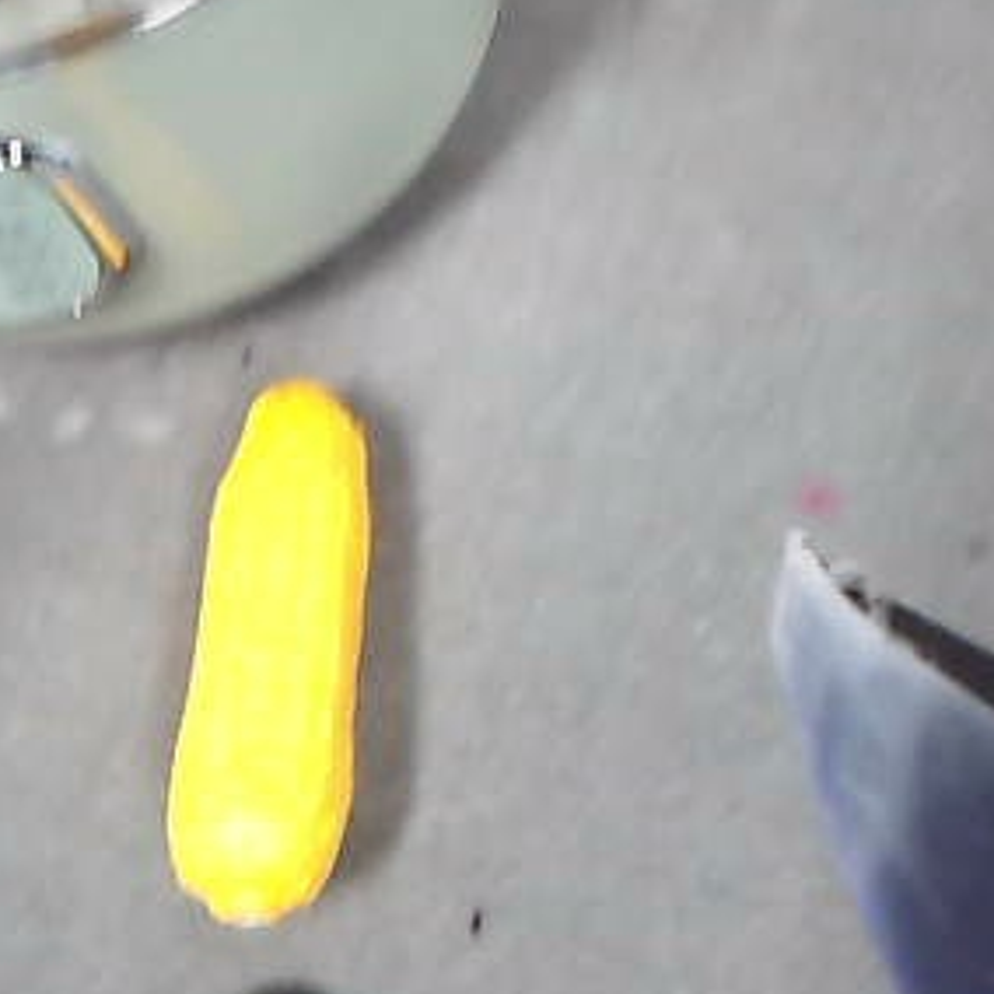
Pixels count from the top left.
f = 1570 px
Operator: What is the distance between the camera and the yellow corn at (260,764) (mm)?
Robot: It's 357 mm away.
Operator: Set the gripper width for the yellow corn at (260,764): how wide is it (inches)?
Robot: Around 1.5 in across.
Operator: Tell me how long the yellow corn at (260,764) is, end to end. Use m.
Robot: Somewhere around 0.132 m.
